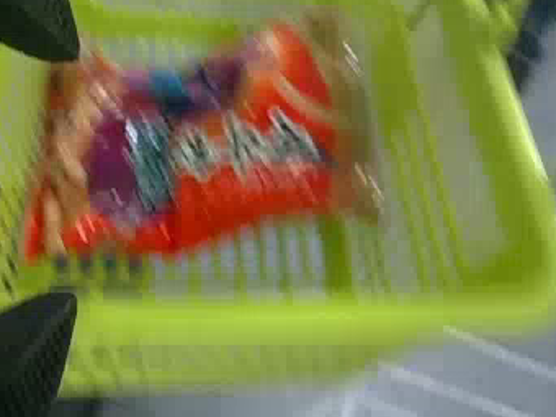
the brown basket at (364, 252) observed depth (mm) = Not in view
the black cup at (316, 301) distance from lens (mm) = Not in view
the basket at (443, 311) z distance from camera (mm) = 217
